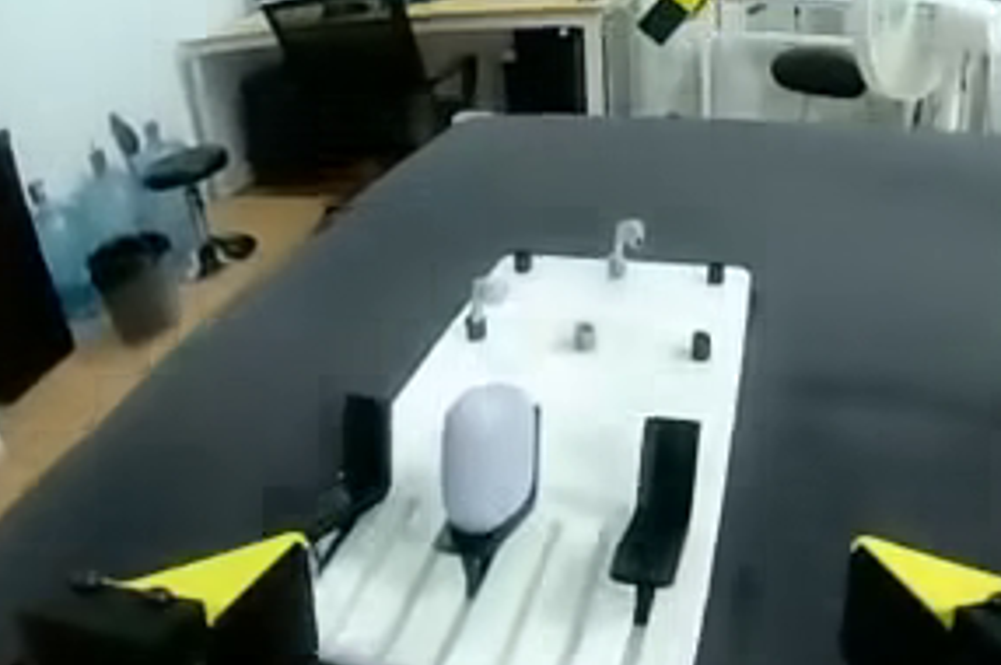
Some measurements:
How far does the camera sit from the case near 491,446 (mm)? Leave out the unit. 242
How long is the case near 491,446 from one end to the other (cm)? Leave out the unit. 5.3
